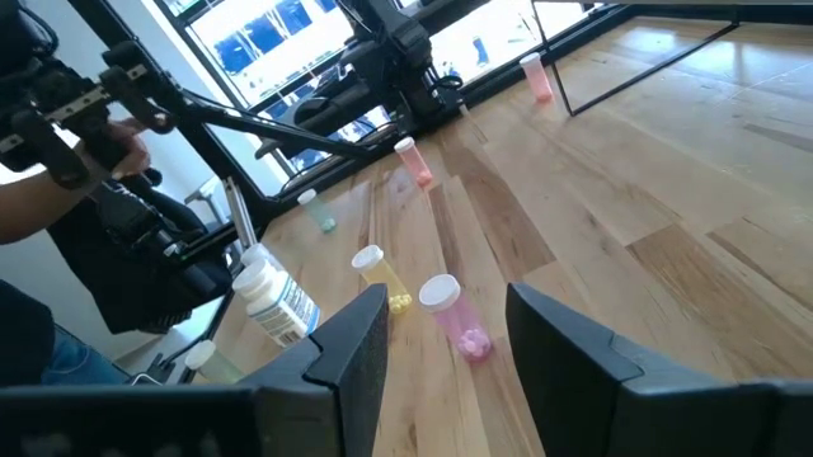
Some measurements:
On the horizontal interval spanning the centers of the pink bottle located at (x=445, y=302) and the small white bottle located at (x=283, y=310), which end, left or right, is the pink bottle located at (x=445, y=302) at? right
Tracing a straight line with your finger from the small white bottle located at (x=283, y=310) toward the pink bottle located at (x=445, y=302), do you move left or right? right
